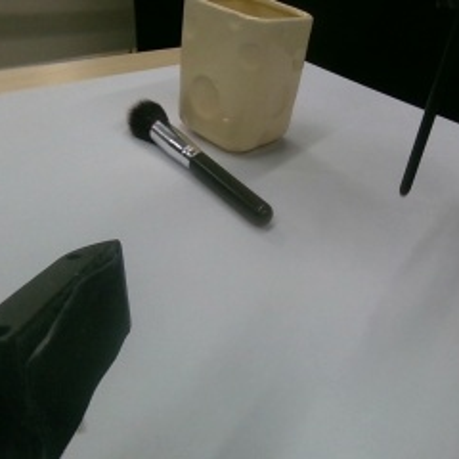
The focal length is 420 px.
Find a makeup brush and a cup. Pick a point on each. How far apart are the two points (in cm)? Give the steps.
Makeup brush: at (197, 163), depth ~ 30.6 cm
Cup: at (245, 73), depth ~ 30.6 cm
Gap in the image plane ~ 7.5 cm
Depth gap = 30.6 - 30.6 = 0.0 cm
Total distance = sqrt(gap in the image plane**2 + depth gap**2) = sqrt(7.5**2 + 0.0**2) = 7.5 cm
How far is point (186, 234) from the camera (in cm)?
26.2
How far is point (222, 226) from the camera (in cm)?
27.5
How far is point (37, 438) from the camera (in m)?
0.06
